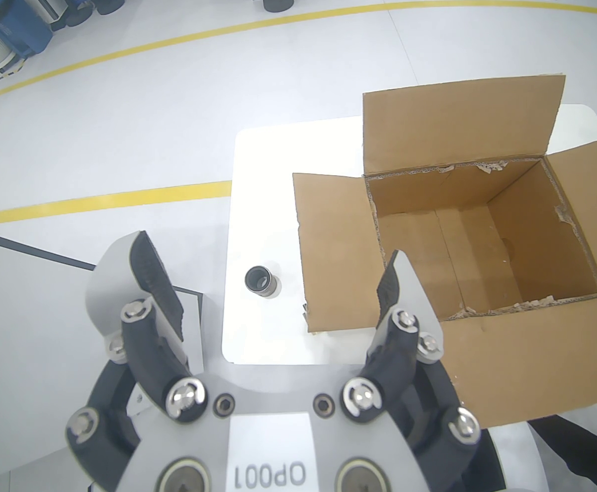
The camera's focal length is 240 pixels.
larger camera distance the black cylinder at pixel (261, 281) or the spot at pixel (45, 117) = The spot at pixel (45, 117)
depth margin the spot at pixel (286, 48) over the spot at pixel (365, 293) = 1.31 m
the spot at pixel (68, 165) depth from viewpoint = 1.39 m
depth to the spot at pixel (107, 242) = 1.21 m
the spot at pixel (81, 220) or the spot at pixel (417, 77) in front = The spot at pixel (81, 220)
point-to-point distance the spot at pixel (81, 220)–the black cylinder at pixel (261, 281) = 1.47 m
